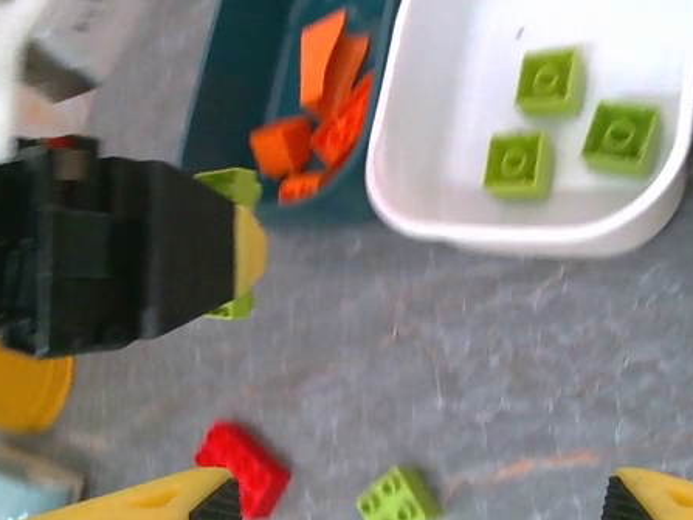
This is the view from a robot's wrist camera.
True or false: from the camera, it is false that the orange lego at pixel (279, 145) is right of the green oblong lego at pixel (397, 506)? Answer: True
Knock the orange lego at pixel (279, 145) into the green oblong lego at pixel (397, 506): which way does the green oblong lego at pixel (397, 506) go on camera, right or left? Answer: Right
